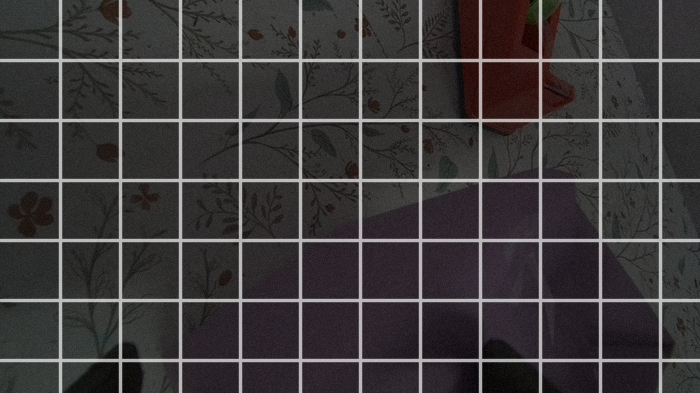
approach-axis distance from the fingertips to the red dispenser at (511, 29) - 24.1 cm
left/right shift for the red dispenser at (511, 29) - right by 16.1 cm
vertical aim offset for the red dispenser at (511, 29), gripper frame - up by 3.2 cm
